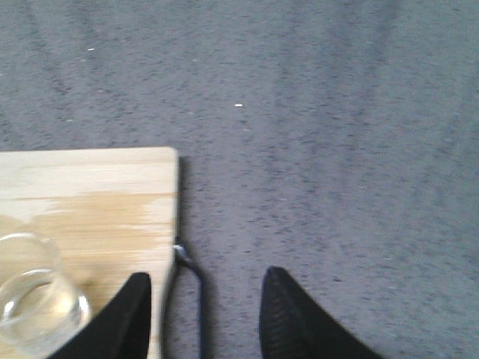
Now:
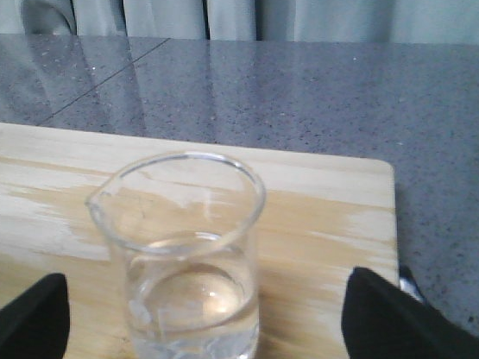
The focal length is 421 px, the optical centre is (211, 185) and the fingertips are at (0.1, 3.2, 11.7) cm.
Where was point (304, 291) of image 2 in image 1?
[116, 274]
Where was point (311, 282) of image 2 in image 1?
[121, 266]
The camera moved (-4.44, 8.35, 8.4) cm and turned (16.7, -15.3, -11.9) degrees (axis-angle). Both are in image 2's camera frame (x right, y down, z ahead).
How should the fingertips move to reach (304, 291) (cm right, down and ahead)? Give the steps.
In image 1: (116, 274)
Lens distortion: small
Without the rotation = (116, 274) rotated by (-16.7, 15.3, 11.9) degrees = (195, 397)
Parallax in x = 195 - 304 = -109 px
Pixels from centre = 195 - 211 = -16 px
Depth = (focal length * move right - pixels from centre * move ahead) / parallax = (421 * (-4.44) - (-16) * 8.4) / (-109) = (-1869.24 - (-134.4)) / (-109) = -1734.84 / (-109) = 15.9 cm
Right of the camera = (x - centre x) * depth / focal length = (304 - 211) * 15.9 / 421 = 3.5 cm
Down from the camera = (y - centre y) * depth / focal length = (291 - 185) * 15.9 / 421 = 4.0 cm
Offset = (right, down, depth) - fingertips = (3.5, 4.0, 15.9) - (0.1, 3.2, 11.7) = (3.4, 0.8, 4.2) cm
Is that point where the fingertips would close? no
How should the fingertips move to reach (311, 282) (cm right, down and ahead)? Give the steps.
In image 1: (121, 266)
Lens distortion: small
Without the rotation = (121, 266) rotated by (-16.7, 15.3, 11.9) degrees = (202, 390)
Parallax in x = 202 - 311 = -109 px
Pixels from centre = 202 - 211 = -9 px
Depth = (focal length * move right - pixels from centre * move ahead) / parallax = (421 * (-4.44) - (-9) * 8.4) / (-109) = (-1869.24 - (-75.6)) / (-109) = -1793.64 / (-109) = 16.5 cm
Right of the camera = (x - centre x) * depth / focal length = (311 - 211) * 16.5 / 421 = 3.9 cm
Down from the camera = (y - centre y) * depth / focal length = (282 - 185) * 16.5 / 421 = 3.8 cm
Offset = (right, down, depth) - fingertips = (3.9, 3.8, 16.5) - (0.1, 3.2, 11.7) = (3.8, 0.6, 4.8) cm
Is that point where the fingertips would close? no
